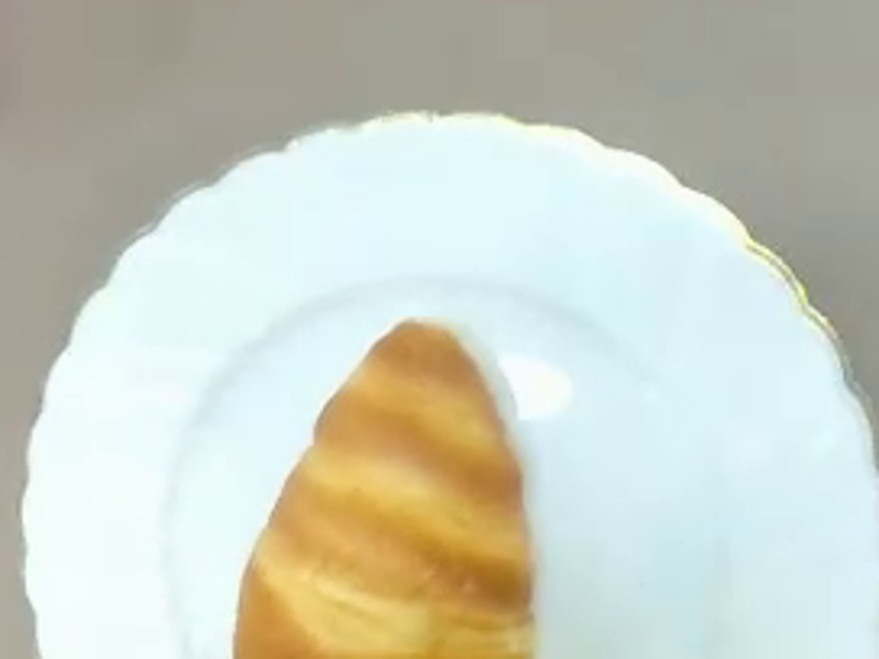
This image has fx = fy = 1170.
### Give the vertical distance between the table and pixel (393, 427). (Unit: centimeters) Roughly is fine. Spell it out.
Three centimetres

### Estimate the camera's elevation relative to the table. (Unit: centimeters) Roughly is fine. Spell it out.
Twenty-eight centimetres

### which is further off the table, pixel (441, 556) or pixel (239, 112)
Pixel (441, 556)

